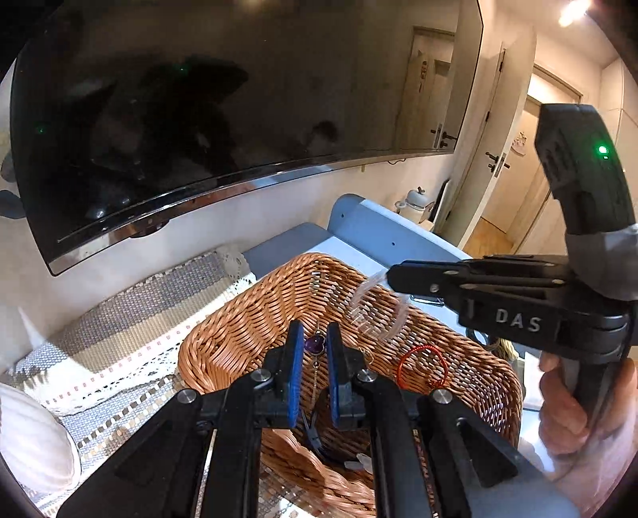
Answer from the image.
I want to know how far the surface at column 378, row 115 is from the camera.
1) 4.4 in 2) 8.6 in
2)
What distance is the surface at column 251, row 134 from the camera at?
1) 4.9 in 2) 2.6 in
1)
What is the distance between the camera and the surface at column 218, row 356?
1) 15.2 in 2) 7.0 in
2)
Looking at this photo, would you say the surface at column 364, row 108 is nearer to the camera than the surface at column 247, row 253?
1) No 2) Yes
2)
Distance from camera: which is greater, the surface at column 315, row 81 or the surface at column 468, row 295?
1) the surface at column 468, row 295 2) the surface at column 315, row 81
2)
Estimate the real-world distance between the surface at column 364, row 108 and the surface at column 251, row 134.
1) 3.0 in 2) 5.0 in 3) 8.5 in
2)
